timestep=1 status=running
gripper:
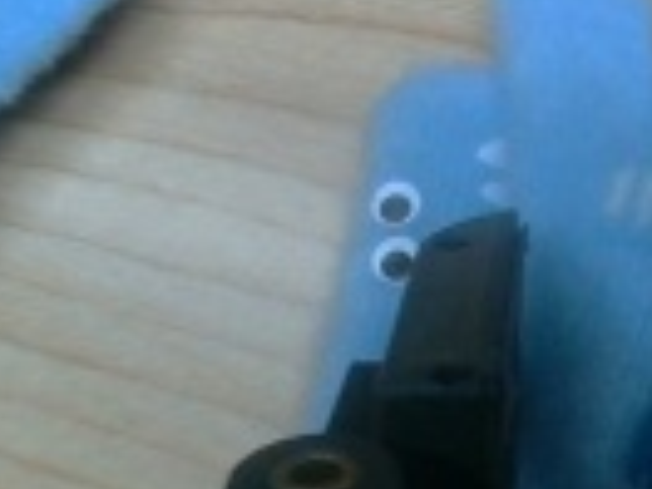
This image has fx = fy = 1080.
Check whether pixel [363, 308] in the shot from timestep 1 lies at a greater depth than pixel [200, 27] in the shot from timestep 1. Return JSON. {"result": false}
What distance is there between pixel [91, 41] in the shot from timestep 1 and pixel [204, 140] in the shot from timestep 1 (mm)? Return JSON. {"result_mm": 24}
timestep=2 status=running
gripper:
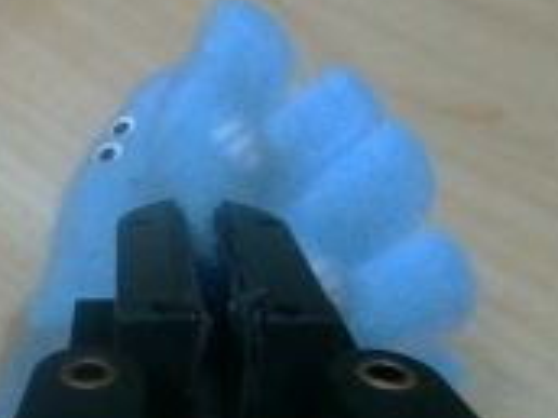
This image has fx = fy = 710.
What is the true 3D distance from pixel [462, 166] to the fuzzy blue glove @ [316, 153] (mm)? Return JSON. {"result_mm": 116}
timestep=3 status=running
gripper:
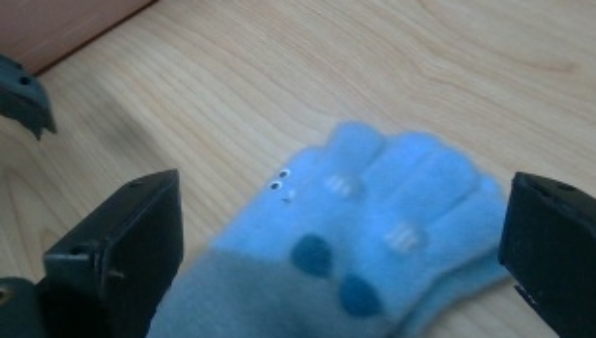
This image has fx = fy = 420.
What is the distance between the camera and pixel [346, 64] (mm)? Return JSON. {"result_mm": 215}
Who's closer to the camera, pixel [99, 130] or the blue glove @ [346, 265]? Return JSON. {"result": "blue glove @ [346, 265]"}
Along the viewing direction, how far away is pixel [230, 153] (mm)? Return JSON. {"result_mm": 194}
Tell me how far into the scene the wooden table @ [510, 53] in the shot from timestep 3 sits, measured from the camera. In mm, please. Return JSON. {"result_mm": 204}
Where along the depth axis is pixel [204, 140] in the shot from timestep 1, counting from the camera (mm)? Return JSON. {"result_mm": 138}
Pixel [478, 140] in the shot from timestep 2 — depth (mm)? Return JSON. {"result_mm": 251}
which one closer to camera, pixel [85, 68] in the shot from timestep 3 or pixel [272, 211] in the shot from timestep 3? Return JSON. {"result": "pixel [272, 211] in the shot from timestep 3"}
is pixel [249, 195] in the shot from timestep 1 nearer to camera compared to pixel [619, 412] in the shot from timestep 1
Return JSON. {"result": false}
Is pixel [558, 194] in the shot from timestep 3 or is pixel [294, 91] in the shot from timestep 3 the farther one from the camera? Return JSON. {"result": "pixel [294, 91] in the shot from timestep 3"}
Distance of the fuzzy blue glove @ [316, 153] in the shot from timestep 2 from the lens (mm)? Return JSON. {"result_mm": 139}
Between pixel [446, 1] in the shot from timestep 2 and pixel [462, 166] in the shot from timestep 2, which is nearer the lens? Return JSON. {"result": "pixel [462, 166] in the shot from timestep 2"}
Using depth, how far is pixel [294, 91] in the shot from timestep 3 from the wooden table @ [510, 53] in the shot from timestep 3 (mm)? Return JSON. {"result_mm": 107}
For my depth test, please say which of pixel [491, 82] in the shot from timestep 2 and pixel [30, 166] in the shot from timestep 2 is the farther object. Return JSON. {"result": "pixel [491, 82] in the shot from timestep 2"}
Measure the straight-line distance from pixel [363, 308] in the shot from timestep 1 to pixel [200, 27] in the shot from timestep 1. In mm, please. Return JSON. {"result_mm": 51}
